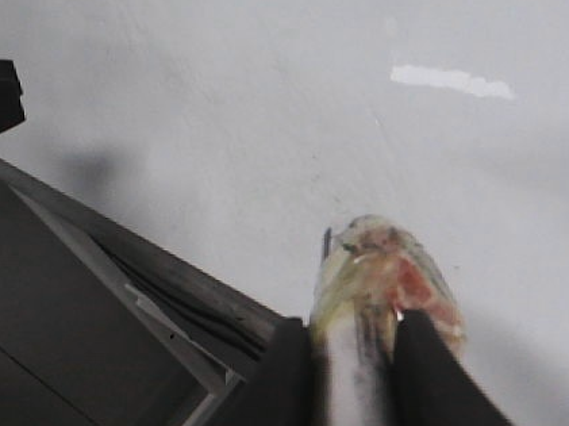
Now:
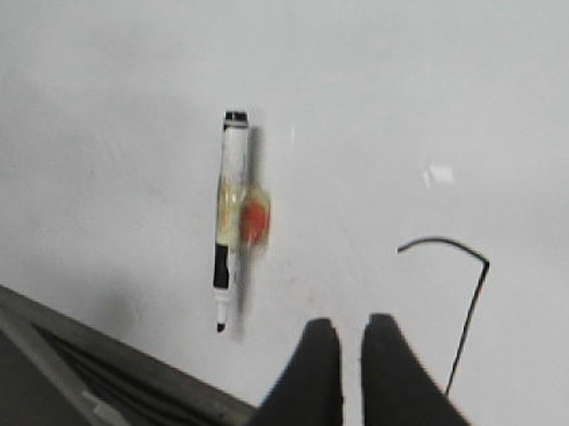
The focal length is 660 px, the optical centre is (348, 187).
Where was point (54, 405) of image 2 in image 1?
[99, 295]
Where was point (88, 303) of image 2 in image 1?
[106, 193]
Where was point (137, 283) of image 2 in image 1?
[153, 173]
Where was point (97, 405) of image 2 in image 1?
[139, 297]
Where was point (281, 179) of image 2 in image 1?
[307, 54]
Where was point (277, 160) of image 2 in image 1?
[303, 31]
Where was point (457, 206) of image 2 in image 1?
[518, 85]
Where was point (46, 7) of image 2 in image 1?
out of view
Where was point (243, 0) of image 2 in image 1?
out of view
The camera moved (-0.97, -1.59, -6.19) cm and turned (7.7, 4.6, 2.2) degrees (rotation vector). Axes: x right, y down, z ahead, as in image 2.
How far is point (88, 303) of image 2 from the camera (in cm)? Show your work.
Match in image 1: (106, 193)
Lens distortion: small
Without the rotation = (106, 193) rotated by (-7.7, -4.6, -2.2) degrees = (43, 295)
Parallax in x = 43 - 88 = -45 px
Pixels from centre = 43 - 348 = -305 px
Depth = (focal length * move right - pixels from centre * move ahead) / parallax = (660 * (-0.97) - (-305) * (-6.19)) / (-45) = (-640.2 - 1887.95) / (-45) = -2528.15 / (-45) = 56.2 cm
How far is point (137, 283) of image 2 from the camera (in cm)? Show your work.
Match in image 1: (153, 173)
Lens distortion: small
Without the rotation = (153, 173) rotated by (-7.7, -4.6, -2.2) degrees = (93, 272)
Parallax in x = 93 - 137 = -44 px
Pixels from centre = 93 - 348 = -255 px
Depth = (focal length * move right - pixels from centre * move ahead) / parallax = (660 * (-0.97) - (-255) * (-6.19)) / (-44) = (-640.2 - 1578.45) / (-44) = -2218.65 / (-44) = 50.4 cm
